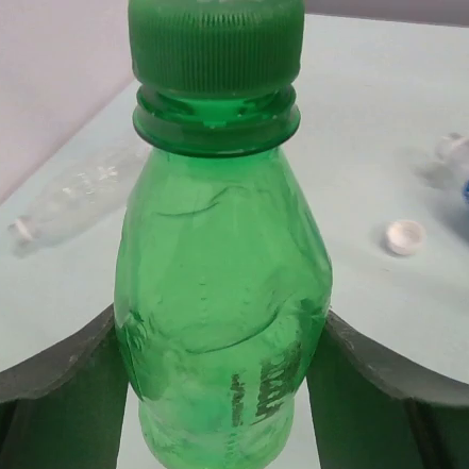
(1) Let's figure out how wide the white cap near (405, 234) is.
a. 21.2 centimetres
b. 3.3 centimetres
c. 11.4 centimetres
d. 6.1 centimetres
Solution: b
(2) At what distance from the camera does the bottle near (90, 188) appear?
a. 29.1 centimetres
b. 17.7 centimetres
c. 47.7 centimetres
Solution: c
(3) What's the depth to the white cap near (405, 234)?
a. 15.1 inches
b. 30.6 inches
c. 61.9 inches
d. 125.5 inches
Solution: a
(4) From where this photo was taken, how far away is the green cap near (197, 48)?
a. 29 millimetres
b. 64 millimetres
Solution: b
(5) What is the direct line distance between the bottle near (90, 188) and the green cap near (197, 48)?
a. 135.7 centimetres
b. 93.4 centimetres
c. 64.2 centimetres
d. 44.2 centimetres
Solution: d
